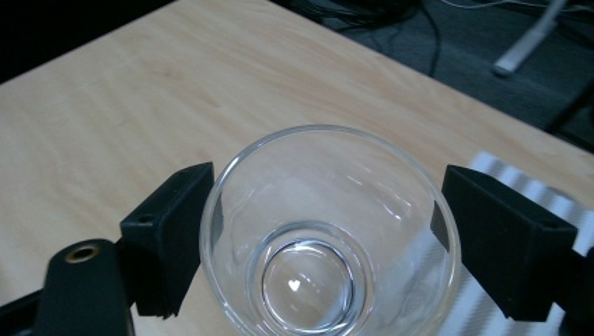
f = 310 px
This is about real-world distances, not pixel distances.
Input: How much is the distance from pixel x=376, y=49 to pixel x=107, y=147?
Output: around 1286 mm
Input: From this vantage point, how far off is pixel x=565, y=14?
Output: around 1421 mm
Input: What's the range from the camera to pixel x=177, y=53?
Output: around 399 mm
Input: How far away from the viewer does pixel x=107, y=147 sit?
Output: around 312 mm
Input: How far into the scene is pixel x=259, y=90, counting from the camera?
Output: around 354 mm
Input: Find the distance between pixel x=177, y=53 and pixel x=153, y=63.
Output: around 33 mm
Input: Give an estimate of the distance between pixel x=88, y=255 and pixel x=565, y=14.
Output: around 2020 mm
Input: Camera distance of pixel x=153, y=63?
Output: around 389 mm
